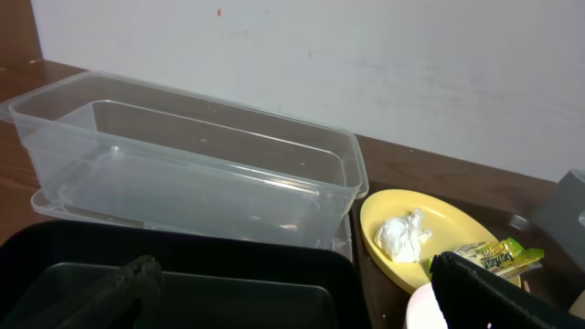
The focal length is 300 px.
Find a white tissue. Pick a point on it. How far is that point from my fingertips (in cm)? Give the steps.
Where the fingertips would meet: at (292, 270), depth: about 9.5 cm
White tissue: at (400, 236), depth: about 32.6 cm
Ahead = object depth - fingertip depth = 32.6 - 9.5 = 23.1 cm
Right of the fingertips: about 11.7 cm
Down from the fingertips: about 4.5 cm
Straight-line distance = sqrt(ahead^2 + right^2 + down^2) = sqrt(23.1^2 + 11.7^2 + 4.5^2) = 26.3 cm
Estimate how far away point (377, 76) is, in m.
0.546
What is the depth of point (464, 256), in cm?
33.4
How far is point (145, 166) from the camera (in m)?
0.258
